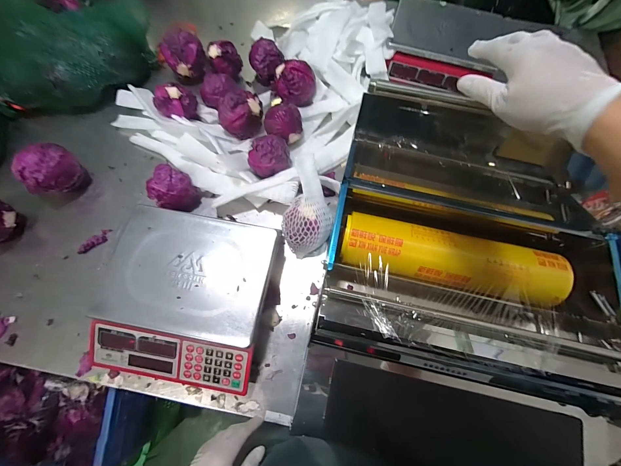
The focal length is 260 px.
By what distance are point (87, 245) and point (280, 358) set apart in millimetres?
492

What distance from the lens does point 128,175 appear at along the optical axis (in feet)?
2.159

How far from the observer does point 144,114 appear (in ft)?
2.267

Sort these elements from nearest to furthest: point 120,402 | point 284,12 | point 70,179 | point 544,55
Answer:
point 544,55, point 70,179, point 120,402, point 284,12

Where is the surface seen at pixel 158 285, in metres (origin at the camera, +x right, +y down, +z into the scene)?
(-0.274, 0.095, 0.474)

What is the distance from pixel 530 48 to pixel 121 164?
2.622 feet

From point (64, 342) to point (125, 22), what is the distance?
75.9 cm

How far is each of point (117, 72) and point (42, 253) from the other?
0.485 meters

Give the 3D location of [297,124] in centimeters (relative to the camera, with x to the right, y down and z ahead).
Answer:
(-3.2, -26.5, 64.2)

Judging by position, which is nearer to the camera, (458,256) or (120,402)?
(458,256)

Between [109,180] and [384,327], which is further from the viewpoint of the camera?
[109,180]

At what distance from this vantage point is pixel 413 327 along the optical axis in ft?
1.304

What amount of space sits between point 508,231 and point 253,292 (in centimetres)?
63.1

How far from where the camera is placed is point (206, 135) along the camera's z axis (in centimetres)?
62.6

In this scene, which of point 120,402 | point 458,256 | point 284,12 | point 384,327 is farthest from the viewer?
point 284,12

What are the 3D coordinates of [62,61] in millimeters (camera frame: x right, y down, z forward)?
(-577, -400, 612)

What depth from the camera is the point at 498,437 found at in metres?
0.464

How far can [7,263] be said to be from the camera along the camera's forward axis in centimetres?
57.7

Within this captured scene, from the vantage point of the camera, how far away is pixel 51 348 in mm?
528

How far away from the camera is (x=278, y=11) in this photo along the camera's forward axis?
87.4 centimetres

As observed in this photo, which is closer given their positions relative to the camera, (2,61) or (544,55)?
(544,55)

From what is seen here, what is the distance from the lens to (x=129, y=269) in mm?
487

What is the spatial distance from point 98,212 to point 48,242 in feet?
0.413
